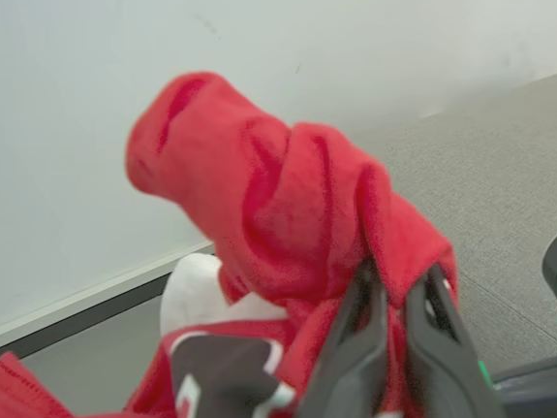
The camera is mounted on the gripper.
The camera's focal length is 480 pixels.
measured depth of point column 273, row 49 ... 76.6 cm
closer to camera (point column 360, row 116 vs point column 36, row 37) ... point column 36, row 37
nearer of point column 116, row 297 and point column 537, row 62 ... point column 116, row 297
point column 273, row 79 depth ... 79.4 cm
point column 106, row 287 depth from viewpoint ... 79.0 cm
